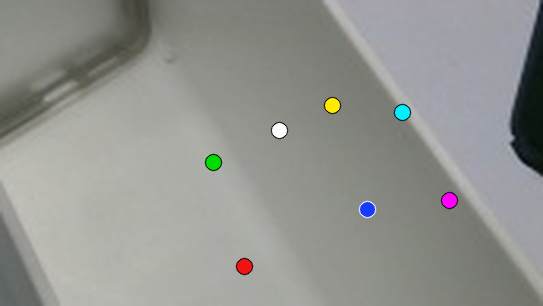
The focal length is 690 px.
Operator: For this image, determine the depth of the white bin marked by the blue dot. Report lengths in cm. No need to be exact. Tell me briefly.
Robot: Depth: 20 cm.
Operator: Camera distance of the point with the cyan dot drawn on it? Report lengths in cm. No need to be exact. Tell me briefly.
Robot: Close to 17 cm.
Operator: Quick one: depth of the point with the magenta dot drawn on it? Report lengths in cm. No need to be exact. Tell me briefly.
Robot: Maybe 17 cm.
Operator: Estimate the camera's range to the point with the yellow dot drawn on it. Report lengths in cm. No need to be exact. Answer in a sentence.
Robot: I'd estimate 19 cm.
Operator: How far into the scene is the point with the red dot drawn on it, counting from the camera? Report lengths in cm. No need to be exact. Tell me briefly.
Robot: Roughly 24 cm.
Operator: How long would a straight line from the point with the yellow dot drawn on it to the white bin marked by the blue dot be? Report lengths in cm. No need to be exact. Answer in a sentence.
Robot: That's roughly 3 cm.
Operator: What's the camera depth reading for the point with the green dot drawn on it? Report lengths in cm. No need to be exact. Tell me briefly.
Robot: Estimated at 25 cm.
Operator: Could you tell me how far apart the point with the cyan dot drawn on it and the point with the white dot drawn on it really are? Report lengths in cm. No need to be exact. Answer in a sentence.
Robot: It's about 6 cm.
